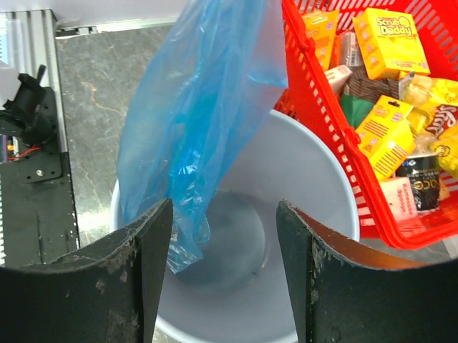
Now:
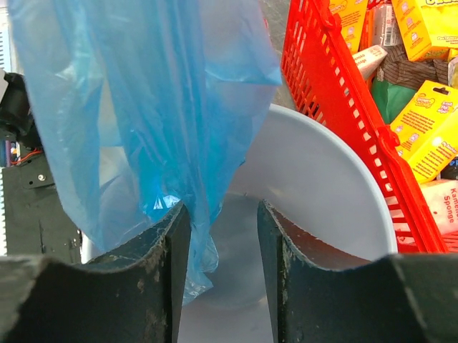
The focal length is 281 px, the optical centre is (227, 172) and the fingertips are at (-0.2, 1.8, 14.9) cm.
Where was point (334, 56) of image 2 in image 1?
[309, 71]
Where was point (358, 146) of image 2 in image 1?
[329, 146]
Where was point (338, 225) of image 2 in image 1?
[314, 208]
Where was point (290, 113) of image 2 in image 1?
[281, 117]
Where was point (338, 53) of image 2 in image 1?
[313, 69]
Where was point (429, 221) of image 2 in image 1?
[386, 210]
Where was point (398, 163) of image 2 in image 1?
[360, 158]
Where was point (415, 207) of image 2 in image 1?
[375, 197]
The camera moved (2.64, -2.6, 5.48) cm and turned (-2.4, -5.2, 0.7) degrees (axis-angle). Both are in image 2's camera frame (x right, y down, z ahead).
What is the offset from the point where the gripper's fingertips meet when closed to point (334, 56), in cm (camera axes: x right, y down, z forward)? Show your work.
Match in image 1: (309, 71)
Lens distortion: small
Corrected for the turn = (309, 71) rotated by (2.4, 5.2, -0.7) degrees = (338, 53)
Parallax in x = 338 - 334 = 4 px, too small to triangulate
Depth by eye: about 32.9 cm
Right of the camera: about 12.6 cm
Down from the camera: about -13.8 cm
From the fingertips = (right, down, depth) - fingertips = (12.6, -13.8, 32.9) - (-0.2, 1.8, 14.9) = (12.8, -15.6, 18.0) cm
If I closed now, would that point be between the fingertips? no
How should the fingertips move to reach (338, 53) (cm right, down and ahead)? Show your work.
Match in image 1: (313, 69)
Lens distortion: small
Corrected for the turn = (313, 69) rotated by (2.4, 5.2, -0.7) degrees = (342, 50)
Parallax in x = 342 - 338 = 4 px, too small to triangulate
Depth by eye: about 31.8 cm
Right of the camera: about 12.7 cm
Down from the camera: about -13.6 cm
From the fingertips = (right, down, depth) - fingertips = (12.7, -13.6, 31.8) - (-0.2, 1.8, 14.9) = (12.9, -15.4, 16.9) cm
If I closed now, would that point be between the fingertips? no
